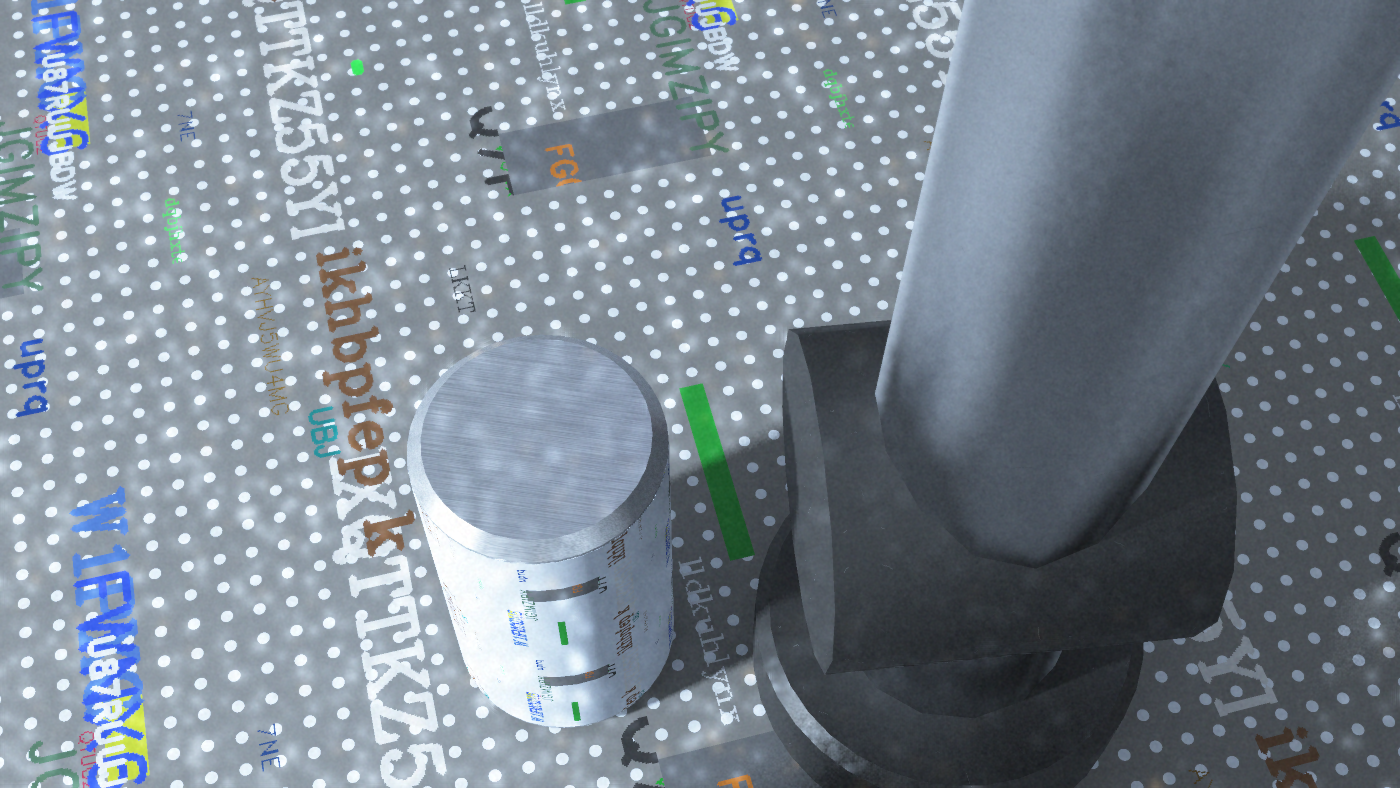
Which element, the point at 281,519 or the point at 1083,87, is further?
the point at 281,519

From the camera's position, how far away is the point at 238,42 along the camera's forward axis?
0.657 meters

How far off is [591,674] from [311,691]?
9.8 centimetres

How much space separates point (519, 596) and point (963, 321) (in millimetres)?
162

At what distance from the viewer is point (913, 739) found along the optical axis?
0.475 metres

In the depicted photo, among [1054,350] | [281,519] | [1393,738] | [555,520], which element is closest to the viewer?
[1054,350]

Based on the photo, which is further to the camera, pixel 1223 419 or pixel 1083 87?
pixel 1223 419

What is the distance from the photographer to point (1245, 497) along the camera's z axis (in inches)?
21.85

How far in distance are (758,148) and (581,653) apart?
23.9 cm

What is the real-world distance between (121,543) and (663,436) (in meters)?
0.215

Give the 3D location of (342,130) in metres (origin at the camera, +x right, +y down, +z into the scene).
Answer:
(-0.133, -0.098, 0.634)

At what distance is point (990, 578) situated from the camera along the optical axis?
0.391 meters

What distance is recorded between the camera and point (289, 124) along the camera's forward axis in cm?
63.6

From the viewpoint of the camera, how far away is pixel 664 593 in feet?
1.571

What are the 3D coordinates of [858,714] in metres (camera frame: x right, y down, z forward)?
(0.045, 0.090, 0.479)

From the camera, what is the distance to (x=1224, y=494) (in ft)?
1.276

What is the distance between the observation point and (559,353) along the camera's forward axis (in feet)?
1.438

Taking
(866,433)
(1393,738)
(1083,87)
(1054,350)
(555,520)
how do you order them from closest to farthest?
1. (1083,87)
2. (1054,350)
3. (866,433)
4. (555,520)
5. (1393,738)

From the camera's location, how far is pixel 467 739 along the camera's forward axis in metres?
0.512

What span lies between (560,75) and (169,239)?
15.7cm

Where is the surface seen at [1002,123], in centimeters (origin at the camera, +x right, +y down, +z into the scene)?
(4.7, -4.2, 26.5)

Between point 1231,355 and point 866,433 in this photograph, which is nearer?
point 866,433

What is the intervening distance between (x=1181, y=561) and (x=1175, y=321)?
0.395 feet
